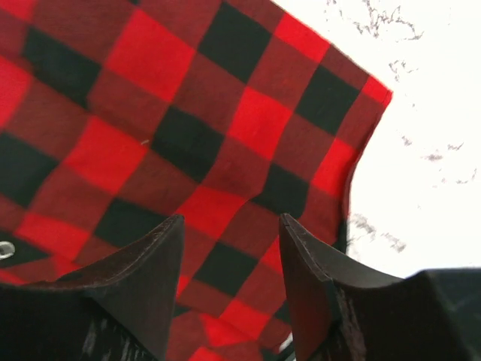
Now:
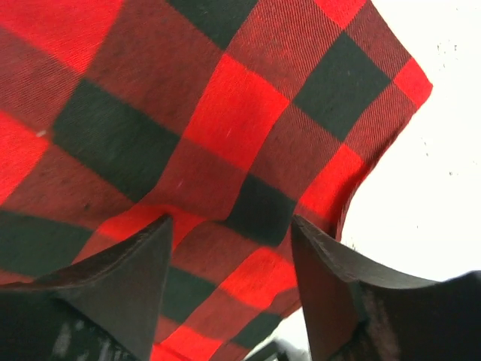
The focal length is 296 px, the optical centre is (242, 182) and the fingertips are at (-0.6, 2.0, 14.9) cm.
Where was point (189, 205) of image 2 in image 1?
[234, 189]
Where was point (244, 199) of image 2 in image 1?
[271, 181]
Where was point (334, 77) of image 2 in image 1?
[319, 93]
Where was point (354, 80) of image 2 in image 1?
[334, 93]
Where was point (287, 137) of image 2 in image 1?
[295, 135]
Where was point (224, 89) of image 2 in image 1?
[249, 107]
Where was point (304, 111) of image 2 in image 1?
[304, 117]
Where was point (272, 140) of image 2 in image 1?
[285, 138]
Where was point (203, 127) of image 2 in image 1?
[238, 132]
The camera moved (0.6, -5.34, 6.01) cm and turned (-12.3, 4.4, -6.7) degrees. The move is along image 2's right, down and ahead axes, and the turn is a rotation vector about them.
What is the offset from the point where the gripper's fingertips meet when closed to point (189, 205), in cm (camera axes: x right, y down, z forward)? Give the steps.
Same point in image 1: (234, 189)
Lens distortion: small
Without the rotation = (234, 189) rotated by (12.3, -4.4, 6.7) degrees = (214, 122)
Parallax in y = 122 - 205 = -83 px
Pixels from centre = 122 - 182 = -60 px
Depth = (focal length * move down - pixels from centre * move ahead) / parallax = (296 * (-5.34) - (-60) * 6.01) / (-83) = (-1580.64 - (-360.6)) / (-83) = -1220.04 / (-83) = 14.7 cm
Right of the camera = (x - centre x) * depth / focal length = (189 - 242) * 14.7 / 296 = -2.6 cm
Down from the camera = (y - centre y) * depth / focal length = (205 - 182) * 14.7 / 296 = 1.1 cm
From the fingertips = (right, down, depth) - fingertips = (-2.6, 1.1, 14.7) - (-0.6, 2.0, 14.9) = (-2.0, -0.9, -0.2) cm
Between the fingers? maybe
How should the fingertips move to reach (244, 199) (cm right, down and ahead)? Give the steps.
Same point in image 1: (271, 181)
Lens distortion: small
Without the rotation = (271, 181) rotated by (12.3, -4.4, 6.7) degrees = (252, 119)
Parallax in y = 119 - 199 = -80 px
Pixels from centre = 119 - 182 = -63 px
Depth = (focal length * move down - pixels from centre * move ahead) / parallax = (296 * (-5.34) - (-63) * 6.01) / (-80) = (-1580.64 - (-378.63)) / (-80) = -1202.01 / (-80) = 15.0 cm
Right of the camera = (x - centre x) * depth / focal length = (244 - 242) * 15.0 / 296 = 0.1 cm
Down from the camera = (y - centre y) * depth / focal length = (199 - 182) * 15.0 / 296 = 0.9 cm
From the fingertips = (right, down, depth) - fingertips = (0.1, 0.9, 15.0) - (-0.6, 2.0, 14.9) = (0.7, -1.1, 0.1) cm
Between the fingers? maybe
